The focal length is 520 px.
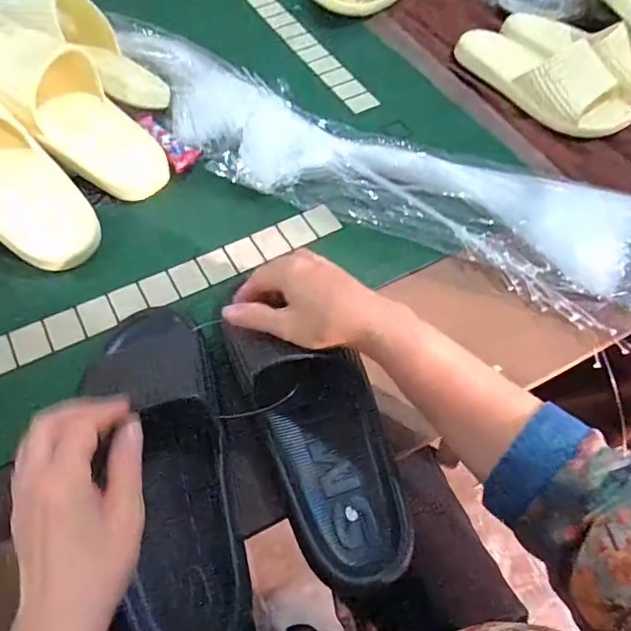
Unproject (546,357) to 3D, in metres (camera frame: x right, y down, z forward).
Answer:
(0.215, 0.039, 0.491)

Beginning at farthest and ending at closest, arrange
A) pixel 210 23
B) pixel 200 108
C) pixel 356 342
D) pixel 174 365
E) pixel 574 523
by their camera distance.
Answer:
pixel 210 23
pixel 200 108
pixel 174 365
pixel 356 342
pixel 574 523

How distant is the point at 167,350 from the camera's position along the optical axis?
17.75 inches

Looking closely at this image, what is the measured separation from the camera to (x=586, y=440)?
32.4cm

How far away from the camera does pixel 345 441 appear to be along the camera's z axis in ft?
1.354

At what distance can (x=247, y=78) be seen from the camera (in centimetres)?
63.9

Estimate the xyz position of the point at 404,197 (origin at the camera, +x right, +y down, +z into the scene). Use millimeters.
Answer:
(94, -124, 554)

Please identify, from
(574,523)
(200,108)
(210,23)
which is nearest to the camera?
(574,523)

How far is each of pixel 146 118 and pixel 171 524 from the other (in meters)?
0.470

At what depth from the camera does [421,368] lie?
14.07 inches

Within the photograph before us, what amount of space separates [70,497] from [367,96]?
58.4 cm

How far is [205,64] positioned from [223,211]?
0.219 metres

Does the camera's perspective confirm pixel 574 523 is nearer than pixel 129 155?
Yes

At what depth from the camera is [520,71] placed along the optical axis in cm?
69.2

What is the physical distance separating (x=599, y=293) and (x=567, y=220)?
0.083 metres

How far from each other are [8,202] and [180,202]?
0.171m

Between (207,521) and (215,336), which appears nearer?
(207,521)

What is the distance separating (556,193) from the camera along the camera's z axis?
1.799 feet

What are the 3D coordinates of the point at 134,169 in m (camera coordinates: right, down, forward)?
(-0.199, -0.160, 0.573)

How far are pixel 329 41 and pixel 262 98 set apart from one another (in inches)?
7.71

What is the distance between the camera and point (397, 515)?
384 millimetres

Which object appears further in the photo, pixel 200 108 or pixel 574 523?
pixel 200 108

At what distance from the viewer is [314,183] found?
57.2cm
